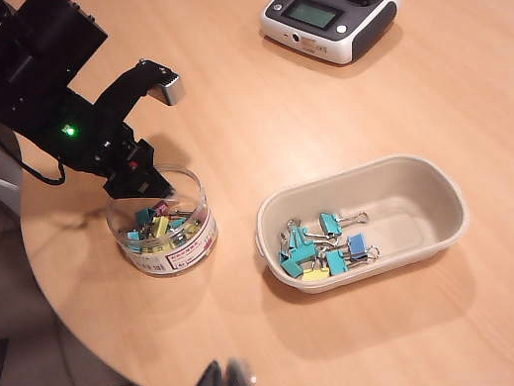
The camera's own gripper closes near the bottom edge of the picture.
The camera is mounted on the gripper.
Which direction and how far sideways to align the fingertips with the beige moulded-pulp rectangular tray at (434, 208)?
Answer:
It comes to 17.3 centimeters to the right.
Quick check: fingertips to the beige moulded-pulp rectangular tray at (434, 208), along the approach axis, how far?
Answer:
31.6 centimeters along the approach axis.
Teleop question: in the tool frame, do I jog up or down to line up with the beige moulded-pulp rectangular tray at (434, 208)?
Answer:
Go down.
